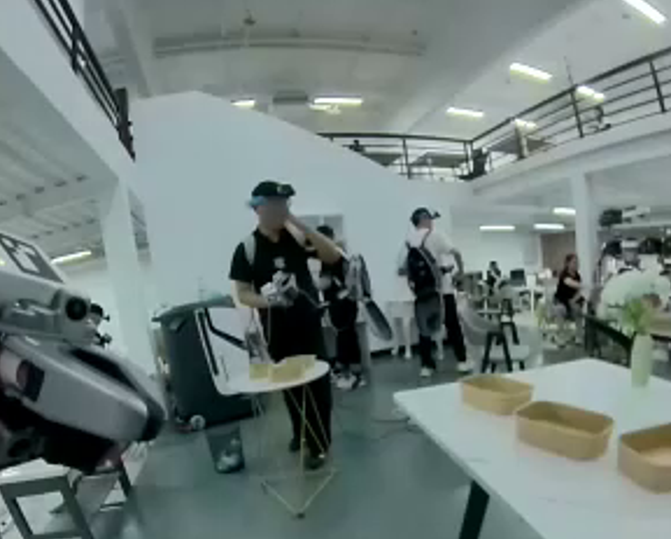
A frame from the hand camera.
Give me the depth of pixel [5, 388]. 0.14 metres.
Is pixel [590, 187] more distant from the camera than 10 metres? No.
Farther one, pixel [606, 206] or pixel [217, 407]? Pixel [606, 206].
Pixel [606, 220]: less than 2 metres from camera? No.
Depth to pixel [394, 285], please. 4.39 metres.
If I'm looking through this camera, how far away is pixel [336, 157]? 4.46 metres.
